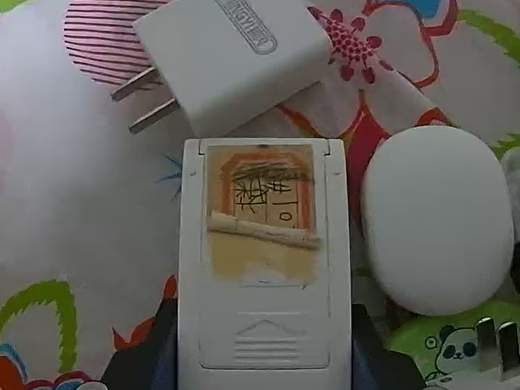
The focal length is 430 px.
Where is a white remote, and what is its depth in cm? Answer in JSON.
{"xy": [266, 272], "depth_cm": 10.7}
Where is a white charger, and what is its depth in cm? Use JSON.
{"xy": [233, 48], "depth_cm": 11.3}
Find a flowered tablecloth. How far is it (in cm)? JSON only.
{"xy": [44, 103], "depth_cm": 13.5}
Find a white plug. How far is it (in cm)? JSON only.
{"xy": [502, 357], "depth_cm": 10.9}
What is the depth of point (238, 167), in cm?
11.3
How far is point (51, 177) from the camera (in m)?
0.131
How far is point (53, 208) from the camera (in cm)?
13.0
